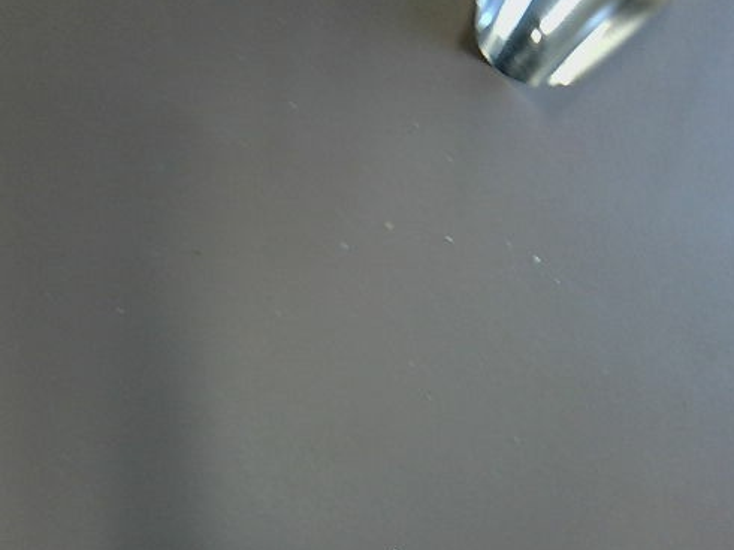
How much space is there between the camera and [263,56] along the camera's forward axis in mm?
349

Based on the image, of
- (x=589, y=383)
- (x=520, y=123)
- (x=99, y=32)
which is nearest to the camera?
(x=99, y=32)

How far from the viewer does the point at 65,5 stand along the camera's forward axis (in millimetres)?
335

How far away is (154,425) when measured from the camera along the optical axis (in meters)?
0.367

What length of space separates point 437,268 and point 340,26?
5.28 inches

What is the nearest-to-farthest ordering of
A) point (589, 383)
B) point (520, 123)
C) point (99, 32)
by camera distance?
point (99, 32) → point (520, 123) → point (589, 383)

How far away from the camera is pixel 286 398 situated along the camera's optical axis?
374 millimetres

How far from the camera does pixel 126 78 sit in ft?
1.123

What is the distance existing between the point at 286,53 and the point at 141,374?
182 millimetres

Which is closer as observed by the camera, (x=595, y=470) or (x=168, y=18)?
(x=168, y=18)

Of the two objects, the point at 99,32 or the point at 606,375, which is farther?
the point at 606,375

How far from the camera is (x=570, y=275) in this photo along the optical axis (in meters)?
0.382

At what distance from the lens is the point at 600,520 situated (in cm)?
40.5

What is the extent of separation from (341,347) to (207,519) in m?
0.121

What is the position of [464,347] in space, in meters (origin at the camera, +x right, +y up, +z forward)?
(0.054, -0.040, 0.381)

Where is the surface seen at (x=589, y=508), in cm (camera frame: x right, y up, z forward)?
(13.0, -13.7, 40.3)

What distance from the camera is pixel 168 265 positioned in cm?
35.7

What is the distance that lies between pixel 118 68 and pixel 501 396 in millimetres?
265

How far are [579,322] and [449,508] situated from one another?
0.129m

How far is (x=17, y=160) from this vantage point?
0.340 metres

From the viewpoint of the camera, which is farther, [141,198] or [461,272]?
[461,272]

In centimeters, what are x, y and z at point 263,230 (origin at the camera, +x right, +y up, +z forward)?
(-5.4, 2.3, 36.0)

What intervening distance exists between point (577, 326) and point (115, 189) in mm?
258
